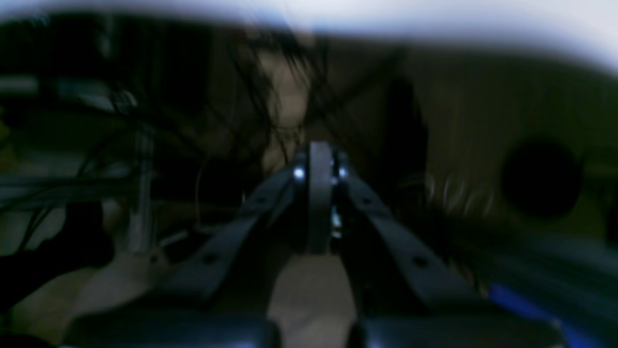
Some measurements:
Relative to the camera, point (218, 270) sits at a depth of 6 cm.
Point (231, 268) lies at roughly 6 cm from the camera.
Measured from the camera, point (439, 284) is 6 cm away.
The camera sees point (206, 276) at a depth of 6 cm.
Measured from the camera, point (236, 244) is 7 cm away.
